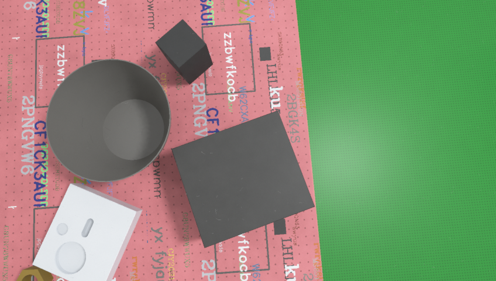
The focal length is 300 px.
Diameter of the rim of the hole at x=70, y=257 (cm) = 3.8
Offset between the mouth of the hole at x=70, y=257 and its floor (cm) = 0.7
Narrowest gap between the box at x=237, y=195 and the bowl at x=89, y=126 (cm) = 0.8
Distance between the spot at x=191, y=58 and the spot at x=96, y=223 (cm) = 23.0
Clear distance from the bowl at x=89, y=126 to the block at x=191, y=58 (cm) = 2.9
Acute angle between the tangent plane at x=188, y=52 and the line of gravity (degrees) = 90
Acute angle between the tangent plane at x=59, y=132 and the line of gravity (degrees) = 16
